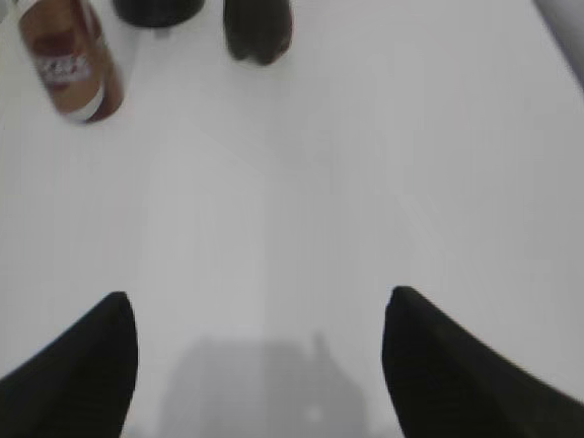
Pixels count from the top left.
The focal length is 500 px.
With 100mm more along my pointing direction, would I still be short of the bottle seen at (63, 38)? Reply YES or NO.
YES
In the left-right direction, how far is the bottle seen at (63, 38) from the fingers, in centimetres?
left: 11.7
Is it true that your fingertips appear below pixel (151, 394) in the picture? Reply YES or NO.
NO
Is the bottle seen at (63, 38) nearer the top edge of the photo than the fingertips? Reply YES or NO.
YES
